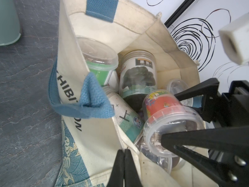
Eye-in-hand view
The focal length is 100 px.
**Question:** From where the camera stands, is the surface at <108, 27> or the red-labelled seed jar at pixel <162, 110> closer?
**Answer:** The red-labelled seed jar at pixel <162, 110> is closer.

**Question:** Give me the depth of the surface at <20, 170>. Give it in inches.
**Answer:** Depth: 7.2 in.

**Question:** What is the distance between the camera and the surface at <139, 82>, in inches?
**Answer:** Approximately 7.4 in.

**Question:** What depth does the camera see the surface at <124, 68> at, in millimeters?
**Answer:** Somewhere near 212 mm.

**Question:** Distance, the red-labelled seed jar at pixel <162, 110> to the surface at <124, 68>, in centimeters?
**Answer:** They're about 11.8 cm apart.

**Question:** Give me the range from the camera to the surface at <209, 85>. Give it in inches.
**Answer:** Close to 6.0 in.

